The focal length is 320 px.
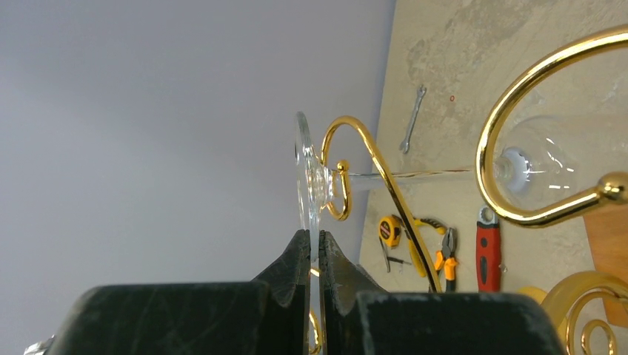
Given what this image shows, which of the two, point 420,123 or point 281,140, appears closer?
point 420,123

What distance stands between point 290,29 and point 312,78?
102 mm

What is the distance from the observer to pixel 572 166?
362mm

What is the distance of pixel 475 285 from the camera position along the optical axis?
49.8 cm

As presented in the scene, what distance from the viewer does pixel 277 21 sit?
2.000 feet

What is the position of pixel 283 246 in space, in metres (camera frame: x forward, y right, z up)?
(0.771, -0.088, -0.155)

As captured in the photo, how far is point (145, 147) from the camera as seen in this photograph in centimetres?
60.0

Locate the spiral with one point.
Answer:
(371, 158)

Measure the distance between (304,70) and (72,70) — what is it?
404 mm

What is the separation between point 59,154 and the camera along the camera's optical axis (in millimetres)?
556

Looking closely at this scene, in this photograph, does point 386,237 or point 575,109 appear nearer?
point 575,109

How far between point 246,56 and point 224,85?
0.069m

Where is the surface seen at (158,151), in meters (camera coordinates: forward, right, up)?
(0.610, -0.307, 0.057)

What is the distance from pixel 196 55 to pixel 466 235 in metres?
0.561

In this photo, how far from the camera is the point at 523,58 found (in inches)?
16.28

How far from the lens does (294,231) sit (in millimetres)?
768

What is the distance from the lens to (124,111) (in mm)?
570

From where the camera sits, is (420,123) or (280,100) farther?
(280,100)
